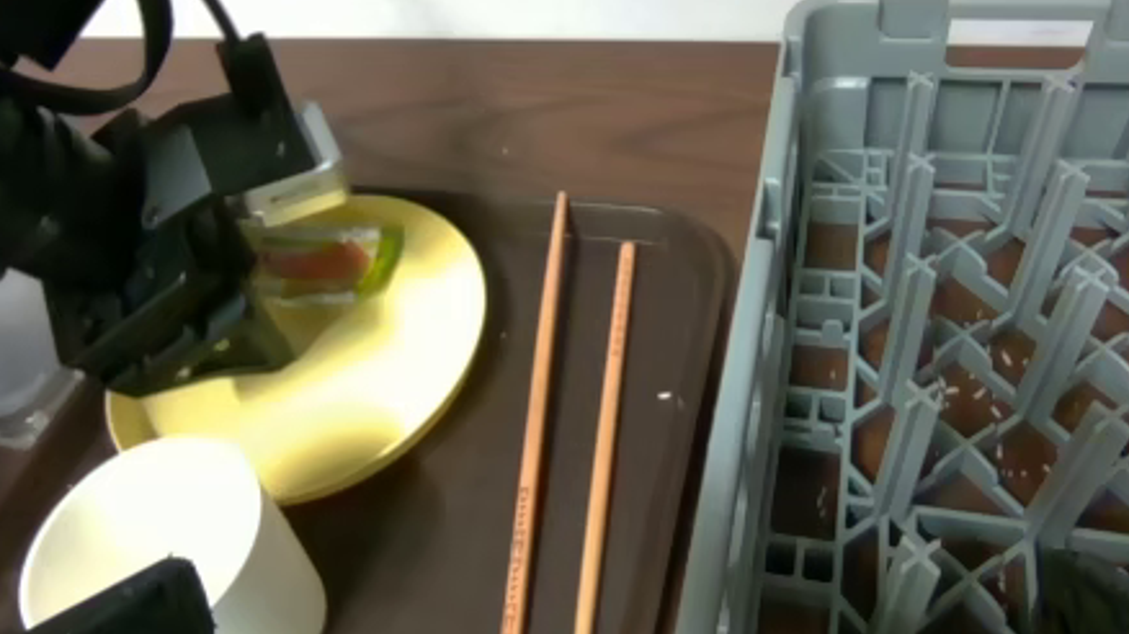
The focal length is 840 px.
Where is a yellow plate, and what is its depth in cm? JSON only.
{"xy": [320, 418], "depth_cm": 38.7}
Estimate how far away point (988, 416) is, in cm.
33.4
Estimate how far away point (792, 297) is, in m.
0.372
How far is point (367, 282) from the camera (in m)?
0.434
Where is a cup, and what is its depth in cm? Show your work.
Location: (173, 498)
Edge pixels: (58, 508), (323, 610)
Size in pixels = sqrt((323 - 58)**2 + (610 - 508)**2) = 284 px
True size ~ 9.7 cm
Depth = focal length * true size / size in pixels = 840 * 9.7 / 284 = 28.7 cm
